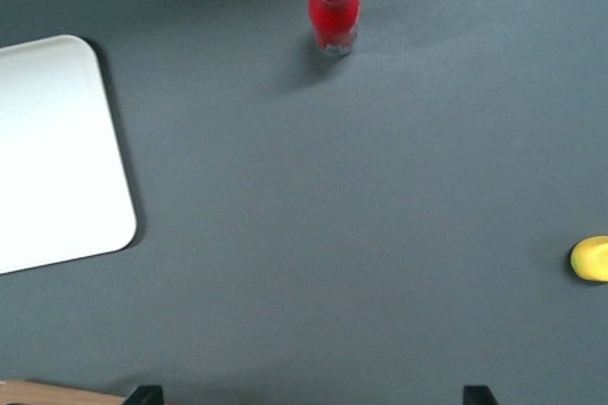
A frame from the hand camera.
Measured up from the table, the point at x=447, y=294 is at 0 centimeters.
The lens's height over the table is 64 centimeters.
